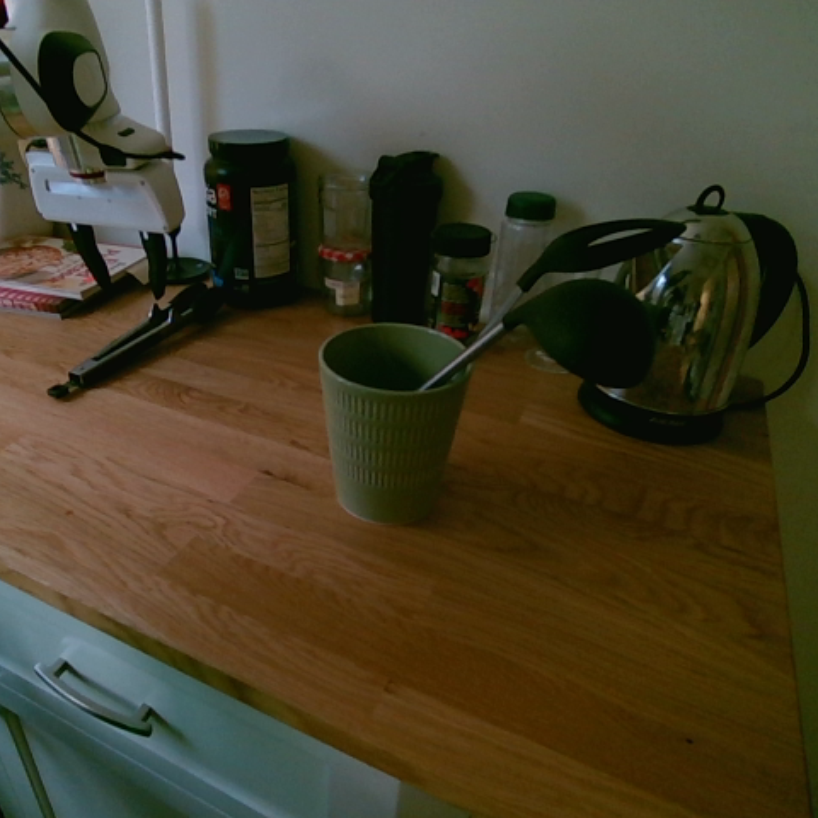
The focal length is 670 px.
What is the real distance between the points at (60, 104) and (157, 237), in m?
0.213
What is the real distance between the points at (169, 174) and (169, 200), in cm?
2.8
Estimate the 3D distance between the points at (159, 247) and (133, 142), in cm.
13.3
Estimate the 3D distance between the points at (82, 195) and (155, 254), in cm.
10.5
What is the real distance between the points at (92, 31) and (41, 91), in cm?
12.9
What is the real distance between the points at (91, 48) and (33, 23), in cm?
5.3
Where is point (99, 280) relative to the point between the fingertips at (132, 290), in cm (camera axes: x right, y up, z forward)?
-4.2, 1.3, -0.2
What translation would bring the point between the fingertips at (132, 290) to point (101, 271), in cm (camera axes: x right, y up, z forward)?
-3.9, 2.4, -0.2
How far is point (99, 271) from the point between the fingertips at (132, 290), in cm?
4.7
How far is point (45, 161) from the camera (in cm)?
77.3
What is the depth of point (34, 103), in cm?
59.7
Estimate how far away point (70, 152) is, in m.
0.716
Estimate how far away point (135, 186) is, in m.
0.743
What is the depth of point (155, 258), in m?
0.812
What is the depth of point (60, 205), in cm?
80.3
